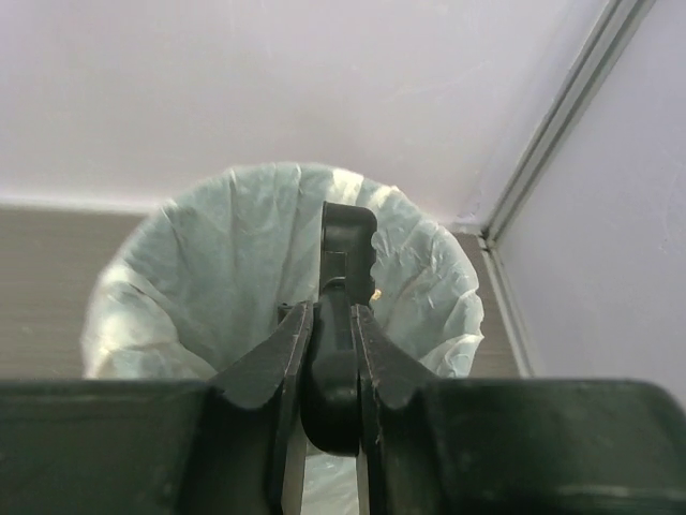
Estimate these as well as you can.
(1) how far away is the bin at pixel x=214, y=279 from the camera in this shot
Solution: 35.9 centimetres from the camera.
(2) Looking at this photo, is the spot at pixel x=665, y=100 farther from the camera than the black scoop handle at pixel x=348, y=236?
Solution: Yep
(3) What's the depth to the spot at pixel x=549, y=451?
Solution: I'd estimate 3.1 centimetres.
(4) How far does the spot at pixel x=172, y=321 lie from the point of view of this shot?
Solution: Looks like 29.7 centimetres.
(5) Is the spot at pixel x=149, y=370 set back farther from the camera than the spot at pixel x=412, y=265?
Solution: Nope
(6) Quick one: the spot at pixel x=534, y=223 or the spot at pixel x=189, y=84, which is farther out from the camera?
Solution: The spot at pixel x=534, y=223 is further away.
(7) Using depth, how far is the bin at pixel x=214, y=279 from the spot at pixel x=412, y=265?
Solution: I'd say 16.6 centimetres.
